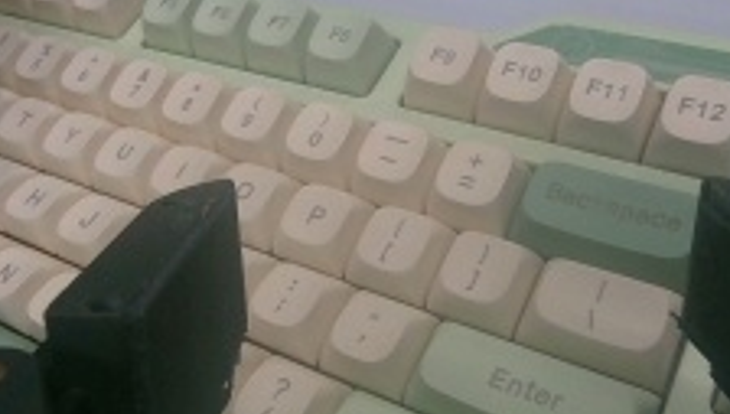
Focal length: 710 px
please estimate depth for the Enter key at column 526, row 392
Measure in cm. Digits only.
11.7
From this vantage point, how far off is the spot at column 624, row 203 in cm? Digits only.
12.9
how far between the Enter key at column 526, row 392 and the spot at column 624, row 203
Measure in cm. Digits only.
4.0
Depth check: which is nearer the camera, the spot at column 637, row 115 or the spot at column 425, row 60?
spot at column 637, row 115
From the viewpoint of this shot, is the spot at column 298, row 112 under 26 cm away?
Yes
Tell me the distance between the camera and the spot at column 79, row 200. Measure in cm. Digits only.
17.2
